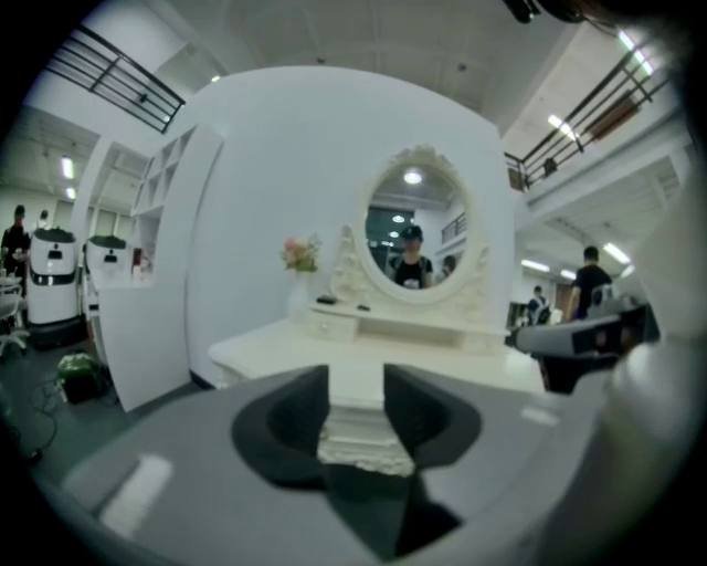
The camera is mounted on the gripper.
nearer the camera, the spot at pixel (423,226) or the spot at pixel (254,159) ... spot at pixel (423,226)
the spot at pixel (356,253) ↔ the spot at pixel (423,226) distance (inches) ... 12.7
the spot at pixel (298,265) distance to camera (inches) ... 24.1
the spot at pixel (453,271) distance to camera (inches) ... 25.5
